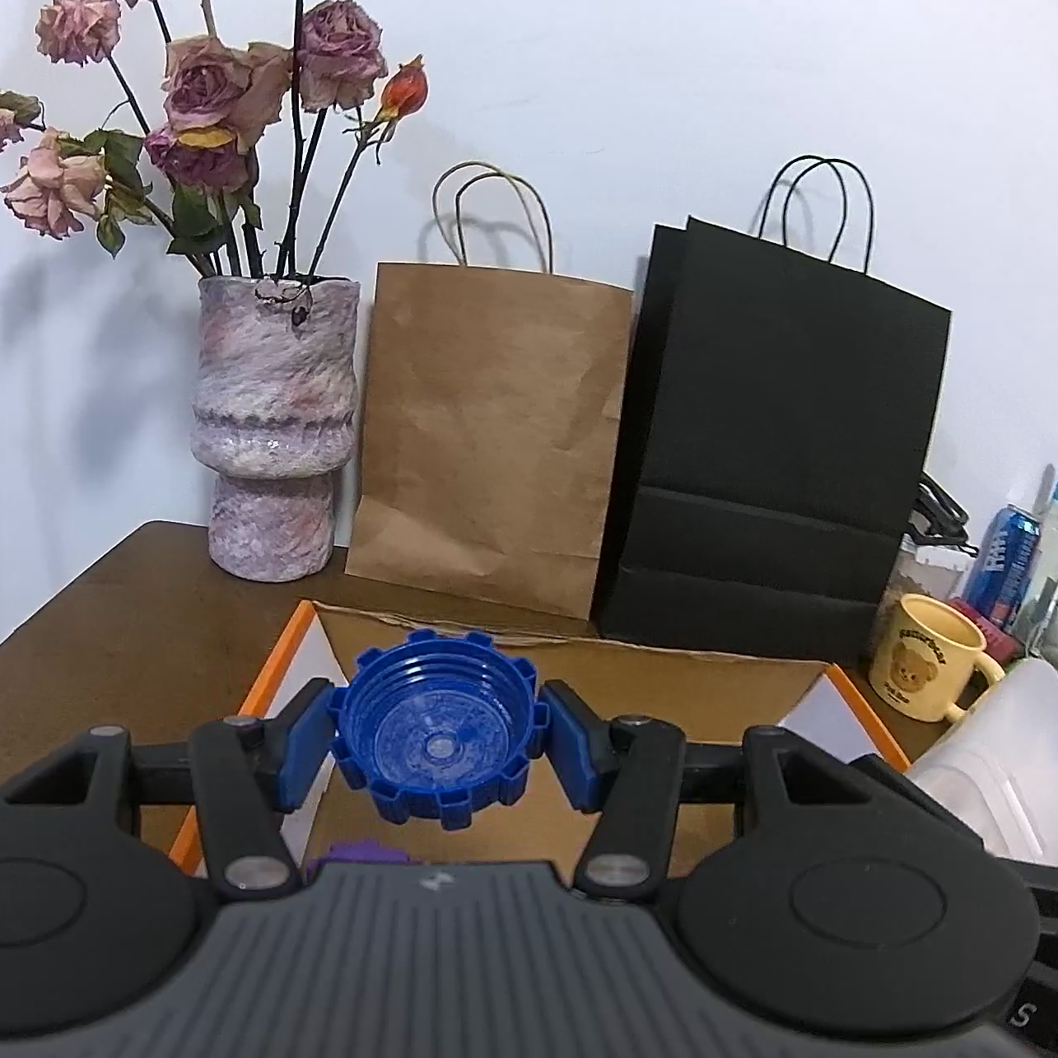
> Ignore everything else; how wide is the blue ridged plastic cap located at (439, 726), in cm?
around 5 centimetres
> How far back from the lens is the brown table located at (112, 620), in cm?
around 40 centimetres
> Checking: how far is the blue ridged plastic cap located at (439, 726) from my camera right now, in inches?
around 6 inches
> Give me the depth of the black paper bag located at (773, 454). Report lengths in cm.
around 40 centimetres
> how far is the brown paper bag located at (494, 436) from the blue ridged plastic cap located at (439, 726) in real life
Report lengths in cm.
around 35 centimetres
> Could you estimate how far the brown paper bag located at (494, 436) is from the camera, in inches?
around 18 inches
